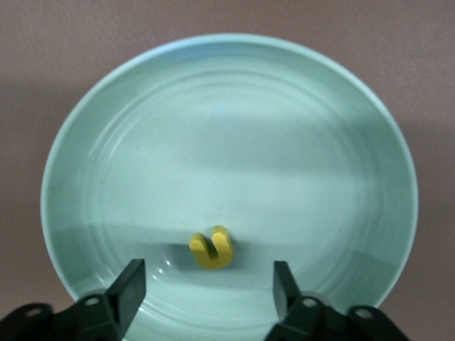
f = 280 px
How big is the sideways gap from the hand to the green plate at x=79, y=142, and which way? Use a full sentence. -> The sideways correction needed to align the end effector with the green plate at x=79, y=142 is 6.6 cm left.
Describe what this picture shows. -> A small yellow U-shaped piece sits on a pale green plate on a brownish surface, with two black gripper fingers at the bottom edge.
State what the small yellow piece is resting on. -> The small yellow piece is on the pale green plate.
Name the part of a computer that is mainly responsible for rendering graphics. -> The GPU (graphics processing unit)
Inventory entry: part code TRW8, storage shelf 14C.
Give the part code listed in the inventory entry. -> TRW8
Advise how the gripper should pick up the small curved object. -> Pinch it gently from both sides.
